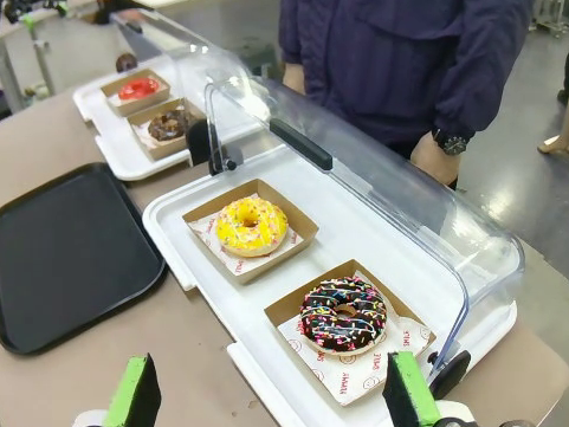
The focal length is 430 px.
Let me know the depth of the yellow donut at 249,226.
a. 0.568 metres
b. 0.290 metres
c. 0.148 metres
a.
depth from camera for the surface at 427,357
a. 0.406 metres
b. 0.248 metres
a.
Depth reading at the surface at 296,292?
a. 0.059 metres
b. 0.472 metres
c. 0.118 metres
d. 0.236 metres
b.
